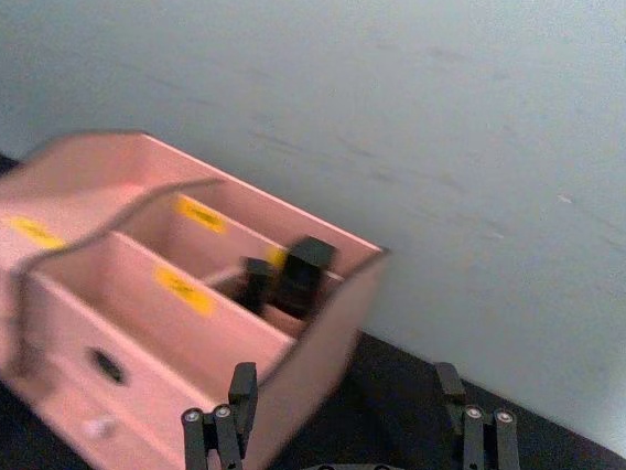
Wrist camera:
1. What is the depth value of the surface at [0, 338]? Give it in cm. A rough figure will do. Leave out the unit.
32
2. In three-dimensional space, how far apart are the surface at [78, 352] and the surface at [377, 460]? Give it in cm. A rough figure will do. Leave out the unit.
22
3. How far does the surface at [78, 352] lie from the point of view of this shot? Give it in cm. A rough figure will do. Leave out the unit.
26
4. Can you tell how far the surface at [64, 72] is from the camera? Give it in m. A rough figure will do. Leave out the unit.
0.55
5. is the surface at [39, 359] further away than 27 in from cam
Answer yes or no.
no
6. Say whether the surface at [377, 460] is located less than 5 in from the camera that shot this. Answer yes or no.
no
